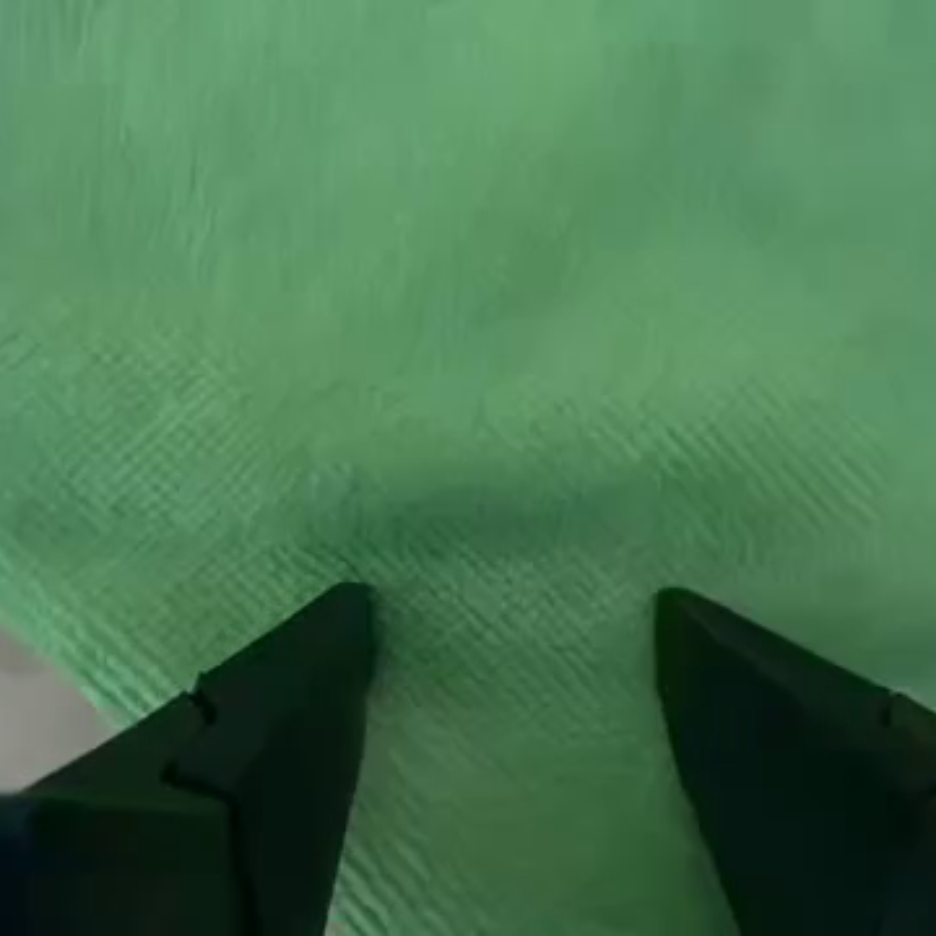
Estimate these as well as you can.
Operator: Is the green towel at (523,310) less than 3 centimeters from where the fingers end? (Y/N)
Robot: N
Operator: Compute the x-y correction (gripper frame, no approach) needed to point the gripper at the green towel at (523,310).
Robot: right: 0.1 centimeters / up: 3.8 centimeters
